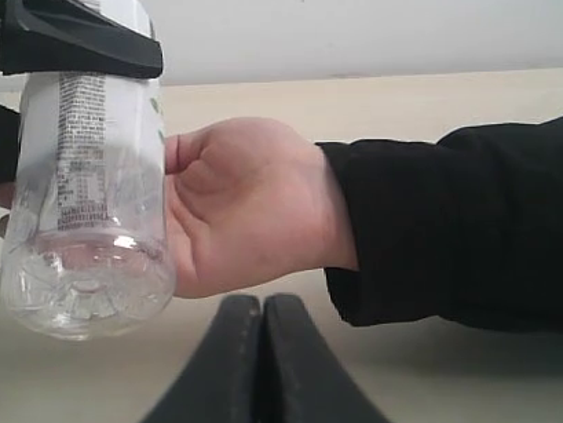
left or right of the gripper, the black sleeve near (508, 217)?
Right
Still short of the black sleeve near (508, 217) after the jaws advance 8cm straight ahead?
Yep
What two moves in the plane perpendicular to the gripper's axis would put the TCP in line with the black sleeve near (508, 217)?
Right 10.8cm / down 5.3cm
